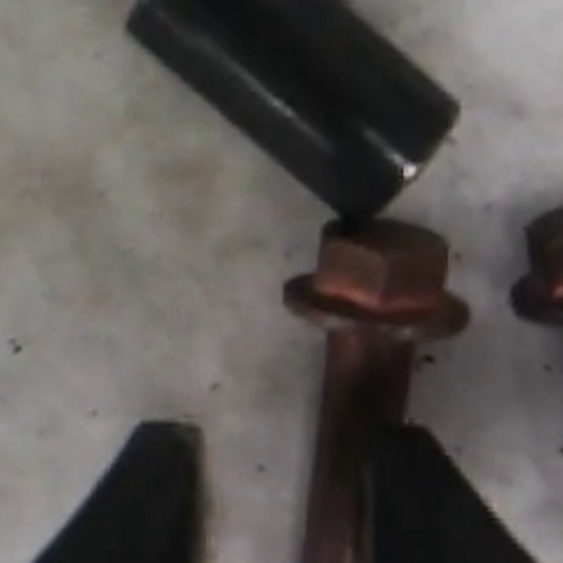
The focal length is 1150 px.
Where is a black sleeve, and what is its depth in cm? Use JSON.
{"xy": [292, 90], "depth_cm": 12.1}
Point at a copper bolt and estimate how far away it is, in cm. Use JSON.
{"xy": [376, 280], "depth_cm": 12.2}
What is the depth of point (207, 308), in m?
0.138
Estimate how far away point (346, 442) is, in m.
0.128
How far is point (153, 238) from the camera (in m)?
0.138
